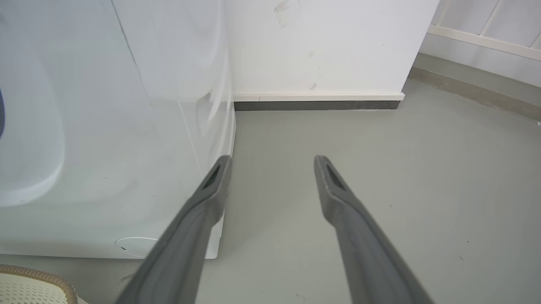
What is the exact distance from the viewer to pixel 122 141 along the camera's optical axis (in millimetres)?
201

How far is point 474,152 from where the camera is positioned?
0.691m

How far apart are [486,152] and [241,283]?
2.928 ft

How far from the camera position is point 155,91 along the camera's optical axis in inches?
7.27

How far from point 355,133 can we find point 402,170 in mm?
207

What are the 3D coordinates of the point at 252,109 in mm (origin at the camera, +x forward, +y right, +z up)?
(879, -72, 167)

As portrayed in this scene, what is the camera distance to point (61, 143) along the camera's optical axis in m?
0.218

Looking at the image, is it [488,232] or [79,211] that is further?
[488,232]

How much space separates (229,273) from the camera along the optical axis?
43.3 cm

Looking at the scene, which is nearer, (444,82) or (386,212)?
(386,212)

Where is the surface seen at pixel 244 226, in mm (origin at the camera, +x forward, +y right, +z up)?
(513, -62, -189)

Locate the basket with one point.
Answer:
[34, 278]

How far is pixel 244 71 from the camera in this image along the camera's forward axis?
0.769m

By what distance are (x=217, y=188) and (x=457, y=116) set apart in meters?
1.126

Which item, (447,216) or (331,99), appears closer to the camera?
(447,216)

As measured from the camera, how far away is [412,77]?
3.672ft

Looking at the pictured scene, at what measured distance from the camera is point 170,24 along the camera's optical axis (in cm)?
22.0

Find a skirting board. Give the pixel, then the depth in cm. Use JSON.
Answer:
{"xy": [317, 97], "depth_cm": 82.4}

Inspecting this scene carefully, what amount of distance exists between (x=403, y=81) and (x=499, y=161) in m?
0.416
